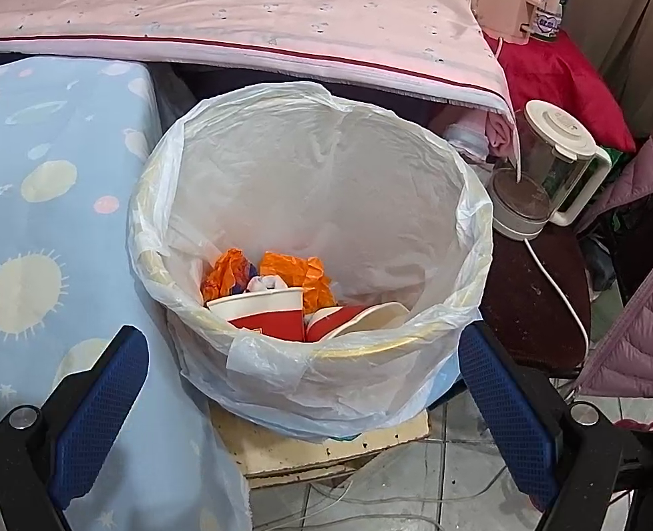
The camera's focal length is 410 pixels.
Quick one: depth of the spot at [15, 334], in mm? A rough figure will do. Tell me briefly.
Somewhere near 192 millimetres.
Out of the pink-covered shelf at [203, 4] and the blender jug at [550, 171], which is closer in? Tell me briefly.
The pink-covered shelf is the nearer one.
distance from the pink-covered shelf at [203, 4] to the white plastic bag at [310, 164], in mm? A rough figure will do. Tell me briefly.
I'd say 286 millimetres.
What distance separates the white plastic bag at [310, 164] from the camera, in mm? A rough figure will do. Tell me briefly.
The depth is 389 millimetres.
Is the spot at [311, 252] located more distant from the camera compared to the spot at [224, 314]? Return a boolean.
true
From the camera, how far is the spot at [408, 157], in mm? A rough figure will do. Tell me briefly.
345 millimetres from the camera.
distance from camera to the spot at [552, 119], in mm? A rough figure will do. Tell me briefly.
Estimated at 538 millimetres.
